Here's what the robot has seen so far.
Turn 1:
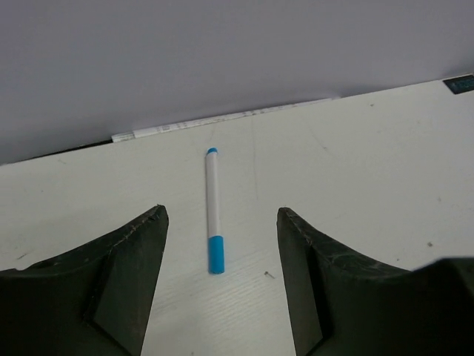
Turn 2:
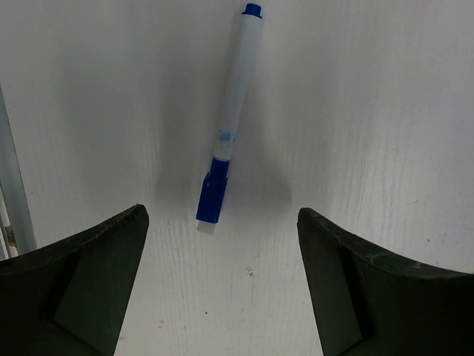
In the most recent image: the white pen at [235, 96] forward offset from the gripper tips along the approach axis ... 0.04 m.
